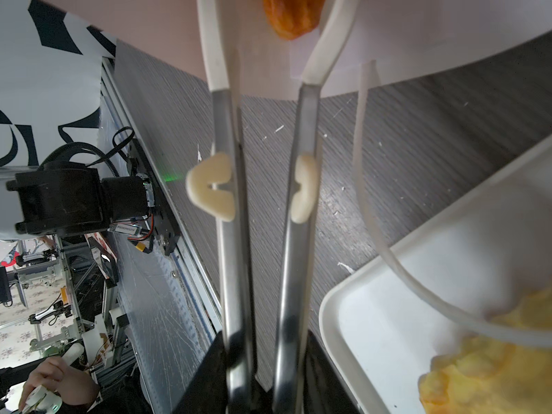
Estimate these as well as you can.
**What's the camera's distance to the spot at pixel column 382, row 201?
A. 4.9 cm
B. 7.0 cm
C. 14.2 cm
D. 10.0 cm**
C. 14.2 cm

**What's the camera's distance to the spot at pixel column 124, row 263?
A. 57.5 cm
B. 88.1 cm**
A. 57.5 cm

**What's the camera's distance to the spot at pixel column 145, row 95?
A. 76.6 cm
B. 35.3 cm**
B. 35.3 cm

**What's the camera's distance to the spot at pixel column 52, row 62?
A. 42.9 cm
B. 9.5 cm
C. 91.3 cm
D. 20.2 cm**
A. 42.9 cm

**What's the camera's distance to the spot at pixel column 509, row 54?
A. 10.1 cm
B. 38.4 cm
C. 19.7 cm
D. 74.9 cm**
A. 10.1 cm

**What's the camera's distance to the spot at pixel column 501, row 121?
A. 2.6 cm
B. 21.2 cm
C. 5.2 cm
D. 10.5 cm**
D. 10.5 cm

